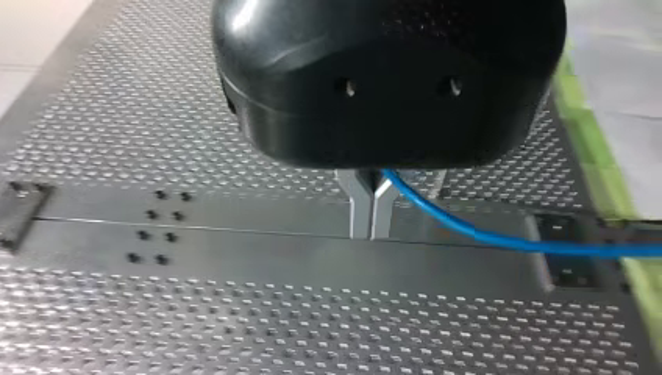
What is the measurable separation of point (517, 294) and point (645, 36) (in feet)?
2.234

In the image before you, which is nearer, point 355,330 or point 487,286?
point 355,330

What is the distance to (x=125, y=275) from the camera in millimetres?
493

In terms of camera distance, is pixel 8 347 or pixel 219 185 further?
pixel 219 185

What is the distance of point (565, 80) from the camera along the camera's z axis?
759 millimetres

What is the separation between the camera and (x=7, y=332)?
0.447 metres

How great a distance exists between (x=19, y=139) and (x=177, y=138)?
20.1 cm

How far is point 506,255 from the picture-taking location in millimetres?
535

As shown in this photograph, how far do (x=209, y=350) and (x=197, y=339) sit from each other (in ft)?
0.056

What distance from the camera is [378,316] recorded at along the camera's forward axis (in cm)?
47.7

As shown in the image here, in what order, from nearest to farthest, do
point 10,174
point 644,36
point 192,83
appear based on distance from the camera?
point 10,174 < point 192,83 < point 644,36

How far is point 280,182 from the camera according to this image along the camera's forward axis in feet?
1.938

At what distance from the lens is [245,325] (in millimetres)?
464

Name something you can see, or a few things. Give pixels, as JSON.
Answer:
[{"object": "cable", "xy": [483, 235]}]

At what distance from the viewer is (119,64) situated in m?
0.737

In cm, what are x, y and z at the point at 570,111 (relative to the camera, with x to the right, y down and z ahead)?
(34.8, -13.5, 70.8)

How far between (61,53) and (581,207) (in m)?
0.789

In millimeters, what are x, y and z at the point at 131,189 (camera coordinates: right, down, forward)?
(-245, -15, 571)
